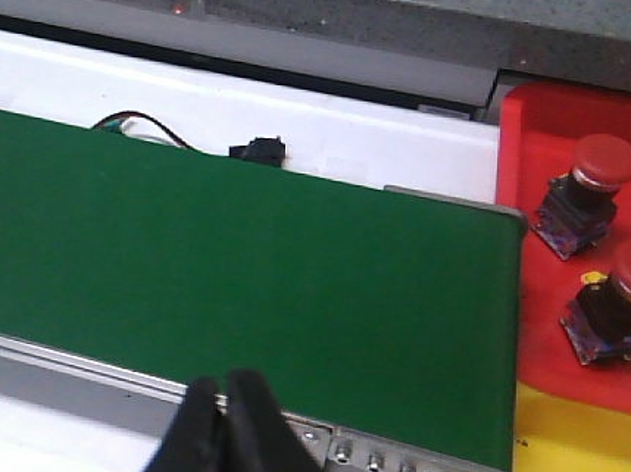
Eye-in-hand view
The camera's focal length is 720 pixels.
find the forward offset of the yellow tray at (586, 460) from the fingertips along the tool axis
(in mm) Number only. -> 217
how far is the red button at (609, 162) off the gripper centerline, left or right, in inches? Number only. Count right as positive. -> 8.5
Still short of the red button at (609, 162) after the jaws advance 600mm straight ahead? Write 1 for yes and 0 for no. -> 0
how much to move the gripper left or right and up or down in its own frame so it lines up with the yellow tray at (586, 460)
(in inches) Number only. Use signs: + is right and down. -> [7.3, 6.8]
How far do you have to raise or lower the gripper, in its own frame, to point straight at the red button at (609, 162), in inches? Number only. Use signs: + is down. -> 1.4
